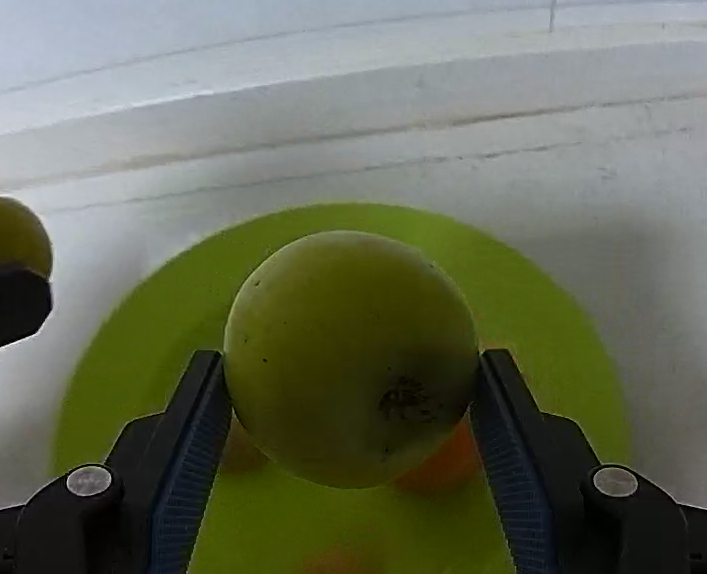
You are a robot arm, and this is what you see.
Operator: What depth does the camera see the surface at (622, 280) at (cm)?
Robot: 26.8 centimeters
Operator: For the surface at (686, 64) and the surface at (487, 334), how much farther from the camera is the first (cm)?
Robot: 6.8 centimeters
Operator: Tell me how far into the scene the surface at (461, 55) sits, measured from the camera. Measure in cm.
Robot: 31.0 centimeters
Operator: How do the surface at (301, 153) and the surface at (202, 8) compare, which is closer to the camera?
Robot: the surface at (202, 8)
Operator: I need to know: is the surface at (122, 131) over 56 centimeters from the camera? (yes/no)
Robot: no
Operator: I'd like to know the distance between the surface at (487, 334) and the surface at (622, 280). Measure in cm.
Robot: 7.6 centimeters
